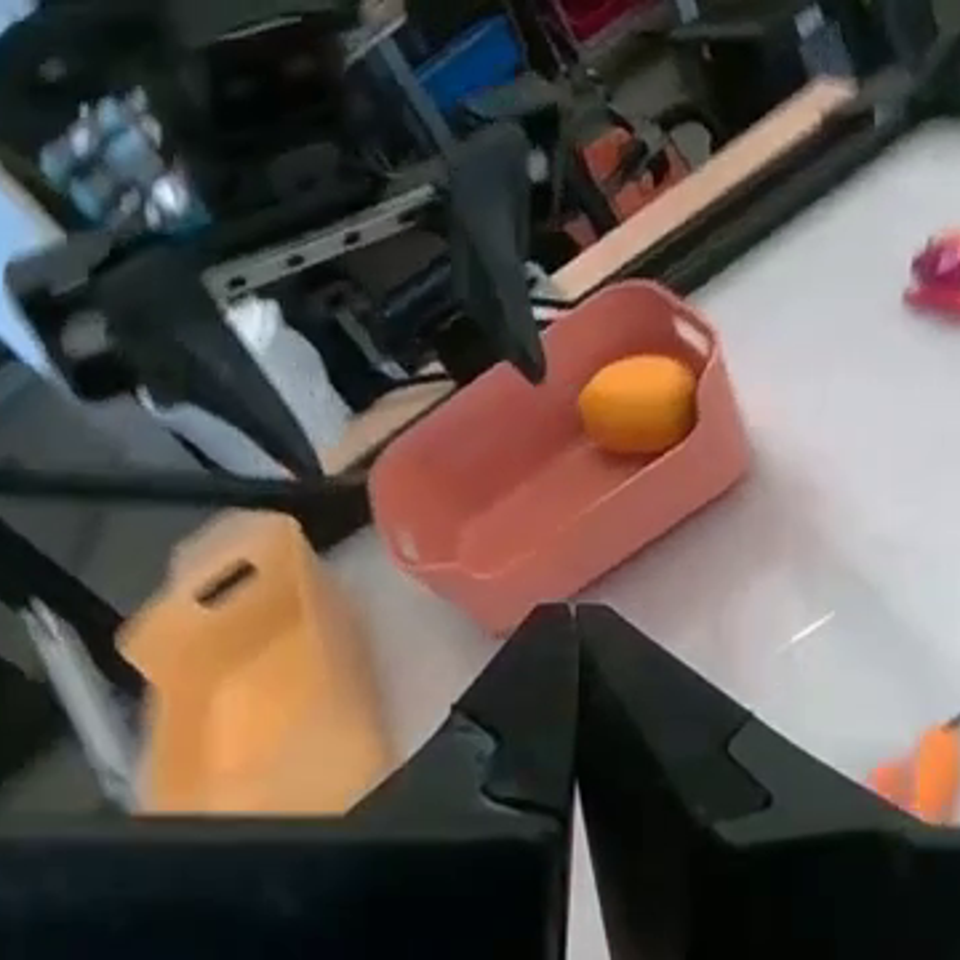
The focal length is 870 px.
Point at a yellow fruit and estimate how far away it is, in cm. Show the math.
Location: (638, 396)
Edges: (637, 356), (637, 452)
Span in pixels = 452 - 356 = 96 px
Physical span ≈ 5.5 cm
Distance = focal length × physical span / span in pixels = 870 × 5.5 / 96 = 49.8 cm
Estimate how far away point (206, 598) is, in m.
0.575
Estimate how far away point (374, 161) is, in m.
0.283
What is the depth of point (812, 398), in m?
0.475
